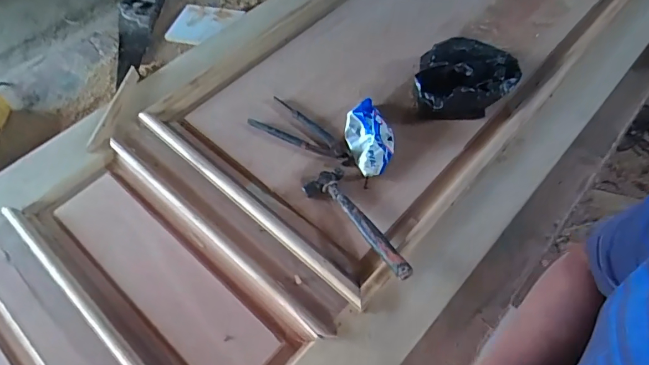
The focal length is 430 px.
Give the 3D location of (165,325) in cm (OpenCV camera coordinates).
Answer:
(-23.9, 21.7, 67.6)

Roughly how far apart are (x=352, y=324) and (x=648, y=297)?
42.3 cm

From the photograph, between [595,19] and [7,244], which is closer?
[7,244]

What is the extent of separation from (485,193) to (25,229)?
0.796 m

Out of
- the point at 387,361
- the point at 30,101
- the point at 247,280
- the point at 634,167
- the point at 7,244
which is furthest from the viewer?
the point at 634,167

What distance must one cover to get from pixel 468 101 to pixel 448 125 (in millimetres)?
65

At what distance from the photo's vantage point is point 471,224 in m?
0.719

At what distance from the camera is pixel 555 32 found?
96.2 cm

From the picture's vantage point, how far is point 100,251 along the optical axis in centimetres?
76.0

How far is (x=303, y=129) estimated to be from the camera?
0.854 meters

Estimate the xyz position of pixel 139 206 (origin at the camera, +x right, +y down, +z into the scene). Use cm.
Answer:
(-32.8, 4.2, 80.1)

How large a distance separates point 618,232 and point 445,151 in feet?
1.440

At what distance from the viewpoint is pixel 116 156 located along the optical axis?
87.3cm

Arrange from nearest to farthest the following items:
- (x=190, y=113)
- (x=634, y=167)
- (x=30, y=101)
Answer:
(x=190, y=113) → (x=30, y=101) → (x=634, y=167)

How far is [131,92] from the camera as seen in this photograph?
3.145 feet

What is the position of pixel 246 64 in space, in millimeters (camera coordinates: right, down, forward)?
(-175, -270, 1007)

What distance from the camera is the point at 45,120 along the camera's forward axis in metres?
1.102

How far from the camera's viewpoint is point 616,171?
5.913 ft

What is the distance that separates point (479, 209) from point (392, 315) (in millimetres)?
244

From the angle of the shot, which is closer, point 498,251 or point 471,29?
point 498,251

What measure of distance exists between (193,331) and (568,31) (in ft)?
3.268

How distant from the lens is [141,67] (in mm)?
1137

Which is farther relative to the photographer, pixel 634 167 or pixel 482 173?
pixel 634 167
